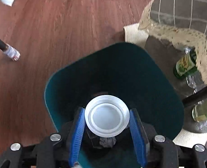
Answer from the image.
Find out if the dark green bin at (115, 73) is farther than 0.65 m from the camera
No

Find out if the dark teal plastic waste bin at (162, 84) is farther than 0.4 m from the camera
No

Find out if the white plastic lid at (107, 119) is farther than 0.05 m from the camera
Yes

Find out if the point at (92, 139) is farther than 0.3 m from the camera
Yes

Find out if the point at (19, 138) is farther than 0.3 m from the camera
Yes

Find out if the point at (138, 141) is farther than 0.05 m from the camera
Yes

